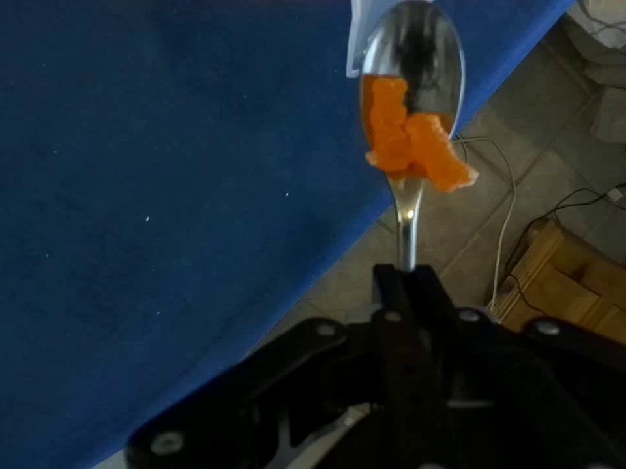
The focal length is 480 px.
Which is more close to camera, the spoon at (424, 88) or the point at (580, 299)?
A. the spoon at (424, 88)
B. the point at (580, 299)
A. the spoon at (424, 88)
